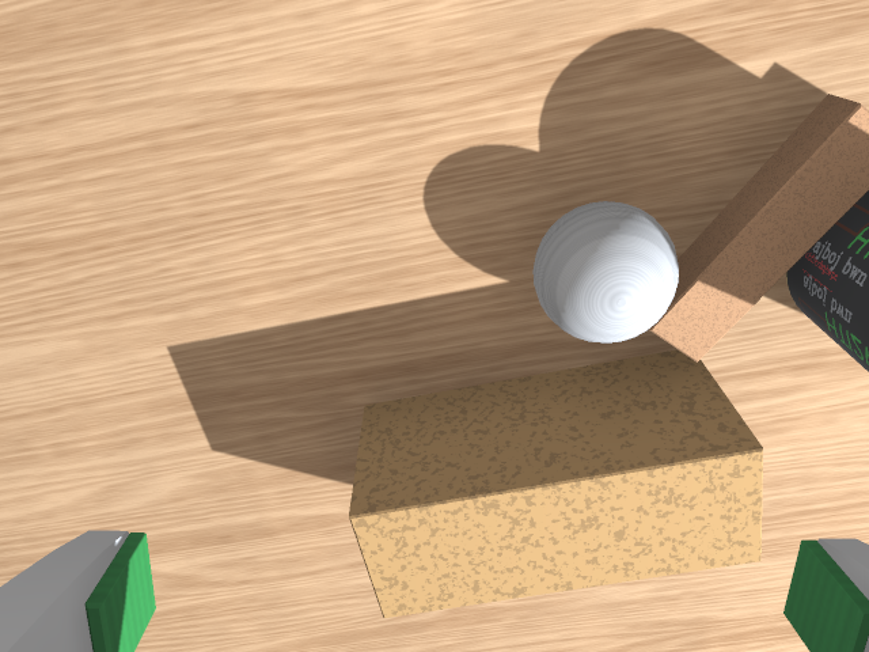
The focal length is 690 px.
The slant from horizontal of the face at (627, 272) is 23 deg.
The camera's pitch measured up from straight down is 27 deg.
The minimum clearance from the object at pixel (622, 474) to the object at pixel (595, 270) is 3.1 cm.
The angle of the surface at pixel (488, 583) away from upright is 90 deg.
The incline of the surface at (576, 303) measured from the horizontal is 35 deg.
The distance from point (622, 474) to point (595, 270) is 7.8 cm.
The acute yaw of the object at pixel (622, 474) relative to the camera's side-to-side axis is 12 deg.
